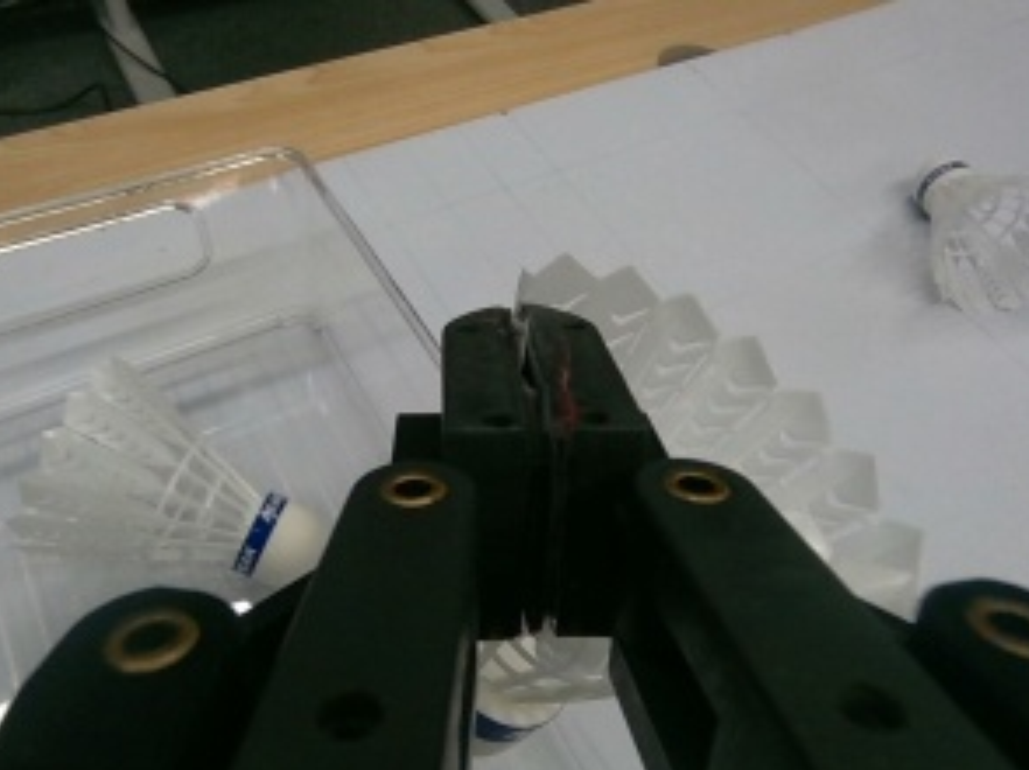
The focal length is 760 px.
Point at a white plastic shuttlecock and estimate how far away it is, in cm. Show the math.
Pixel: (1009, 218)
Endpoints: (985, 310), (1012, 176)
Apparent size = √((1012 - 985)² + (310 - 176)²) = 137 px
Real size ≈ 5.8 cm
Distance = focal length · real size / apparent size = 760 · 5.8 / 137 = 32.2 cm
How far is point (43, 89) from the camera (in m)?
1.328
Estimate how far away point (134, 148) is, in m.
0.372
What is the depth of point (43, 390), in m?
0.271
